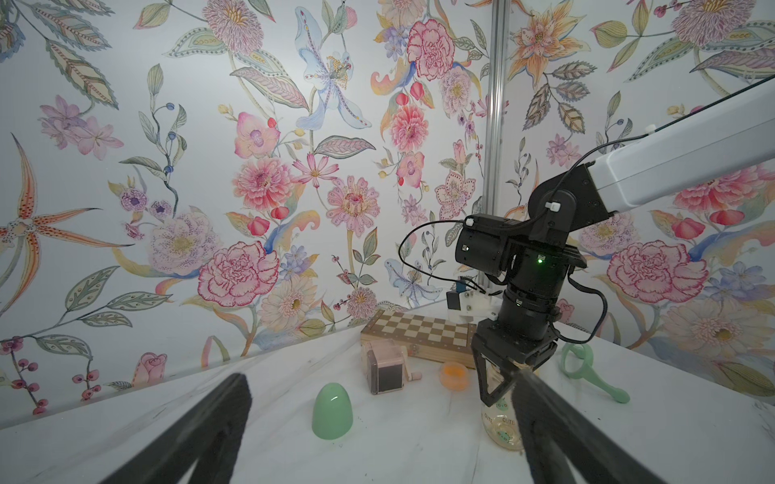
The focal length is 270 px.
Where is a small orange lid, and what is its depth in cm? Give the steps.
Location: (453, 375)
Edge pixels: (439, 376), (469, 376)
Span in the image = 469 − 439 = 30 px
Physical span ≈ 5.1 cm
Distance from the camera = focal length × physical span / span in the image = 270 × 5.1 / 30 = 45.9 cm
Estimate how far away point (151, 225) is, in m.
0.496
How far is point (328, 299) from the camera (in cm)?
69.2
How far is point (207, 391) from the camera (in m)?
0.463
